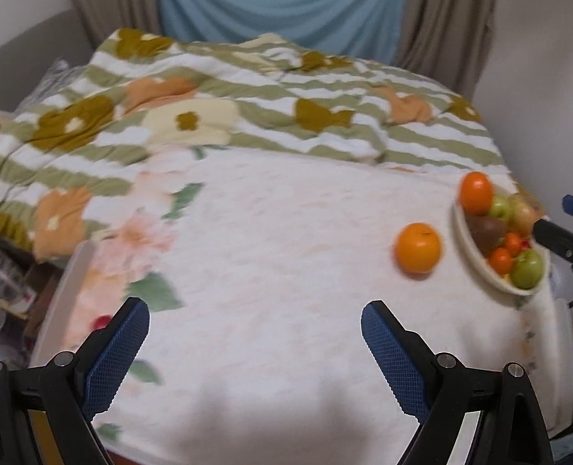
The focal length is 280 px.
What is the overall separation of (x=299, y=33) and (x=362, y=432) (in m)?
1.616

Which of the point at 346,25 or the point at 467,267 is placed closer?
the point at 467,267

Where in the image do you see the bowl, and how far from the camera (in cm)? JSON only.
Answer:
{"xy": [480, 264], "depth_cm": 28.0}

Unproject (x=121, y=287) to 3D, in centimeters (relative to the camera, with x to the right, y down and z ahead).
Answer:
(-18.2, 6.3, 26.7)

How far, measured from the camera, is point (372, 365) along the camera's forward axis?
0.801ft

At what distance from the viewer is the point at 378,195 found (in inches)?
14.51

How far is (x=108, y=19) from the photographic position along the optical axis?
910 mm

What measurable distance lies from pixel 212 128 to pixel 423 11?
1198 mm

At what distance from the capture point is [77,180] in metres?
0.598

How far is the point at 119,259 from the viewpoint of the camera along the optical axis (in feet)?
0.937

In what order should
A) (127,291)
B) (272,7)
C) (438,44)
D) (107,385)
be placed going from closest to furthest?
(107,385) < (127,291) < (438,44) < (272,7)

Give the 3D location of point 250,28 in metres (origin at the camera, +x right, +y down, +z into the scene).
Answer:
(-0.164, -1.104, 1.211)

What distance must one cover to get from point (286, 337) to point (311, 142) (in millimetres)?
533

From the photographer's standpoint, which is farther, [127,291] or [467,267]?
[467,267]

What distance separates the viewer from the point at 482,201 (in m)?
0.294

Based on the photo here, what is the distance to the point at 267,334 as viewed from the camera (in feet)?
0.845

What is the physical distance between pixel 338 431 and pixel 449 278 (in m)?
0.218

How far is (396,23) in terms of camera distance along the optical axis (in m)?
1.099
